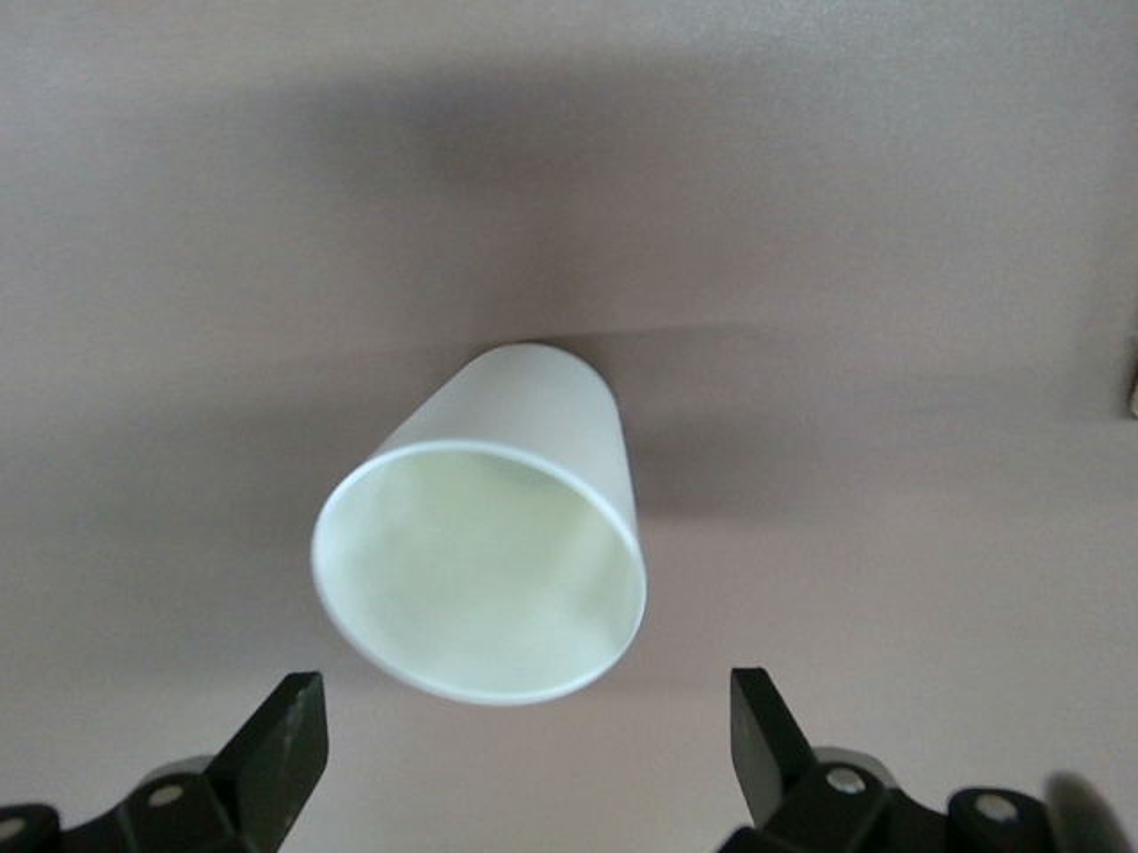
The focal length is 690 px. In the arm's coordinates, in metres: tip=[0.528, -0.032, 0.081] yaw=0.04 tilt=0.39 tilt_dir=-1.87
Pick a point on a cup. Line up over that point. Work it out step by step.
Cup: pixel (480, 564)
Going straight down, the gripper lands at: (544, 605)
Gap right in the image ~ -0.021 m
Gap up in the image ~ 0.002 m
Image right, in the arm's axes = (cos(yaw), sin(yaw)) = (cos(0.04), sin(0.04)) = (0.999, 0.040)
Image up, in the arm's axes = (-sin(yaw), cos(yaw)) = (-0.040, 0.999)
Move = gap right * image right + gap up * image up = -0.021 * (0.999, 0.040) + 0.002 * (-0.040, 0.999) = (-0.021, 0.001) m
Goal = tip + move = (0.528, -0.032) + (-0.021, 0.001) = (0.507, -0.031) m
Length of the move = sqrt((-0.021)**2 + 0.001**2) = 0.021 m
Lined up before moving (within 0.02 m)? 0.021 >= 0.02, so no
